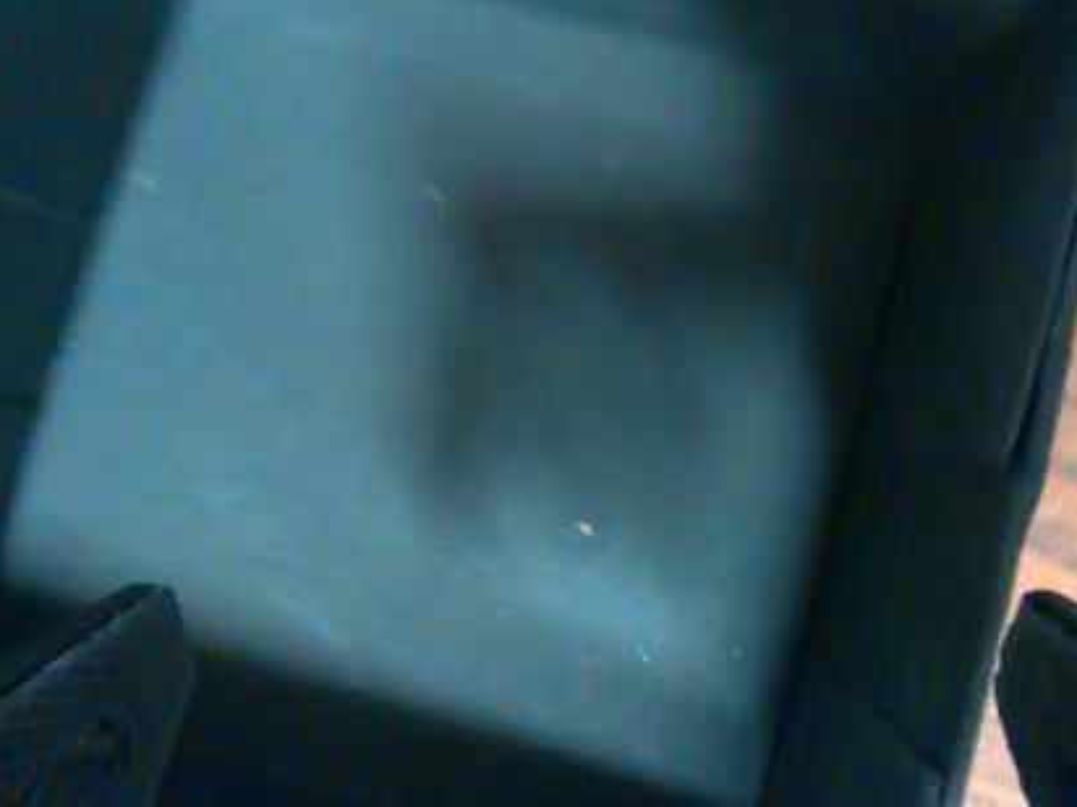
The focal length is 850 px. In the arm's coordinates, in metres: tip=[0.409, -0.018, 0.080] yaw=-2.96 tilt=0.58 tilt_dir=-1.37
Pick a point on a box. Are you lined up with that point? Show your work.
Box: at (576, 165)
Going straight down, the gripper lands at: (586, 544)
Error right in the image: about -0.003 m
Error up in the image: about 0.083 m
Image right, in the arm's axes = (cos(yaw), sin(yaw)) = (cos(-2.96), sin(-2.96)) = (-0.984, -0.181)
Image up, in the arm's axes = (-sin(yaw), cos(yaw)) = (0.181, -0.984)
Move = error right * image right + error up * image up = -0.003 * (-0.984, -0.181) + 0.083 * (0.181, -0.984) = (0.018, -0.081) m
New position = tip + move = (0.409, -0.018) + (0.018, -0.081) = (0.427, -0.099) m
Distance to move = sqrt(0.018^2 + (-0.081)^2) = 0.083 m
Lined up (within 0.02 m)? 0.083 >= 0.02, so no
